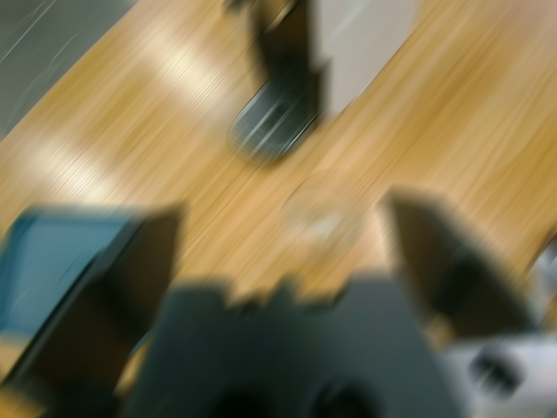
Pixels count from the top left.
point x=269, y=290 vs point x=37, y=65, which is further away point x=37, y=65
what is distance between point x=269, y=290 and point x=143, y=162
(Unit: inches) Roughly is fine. 10
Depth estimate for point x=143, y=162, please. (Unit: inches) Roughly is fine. 14
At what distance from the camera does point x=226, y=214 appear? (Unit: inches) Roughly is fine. 13
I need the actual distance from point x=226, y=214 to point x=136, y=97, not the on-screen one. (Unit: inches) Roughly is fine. 10
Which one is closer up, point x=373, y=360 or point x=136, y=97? point x=373, y=360
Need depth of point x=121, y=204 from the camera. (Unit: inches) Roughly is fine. 14
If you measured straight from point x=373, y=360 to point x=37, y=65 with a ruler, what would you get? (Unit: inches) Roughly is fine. 93
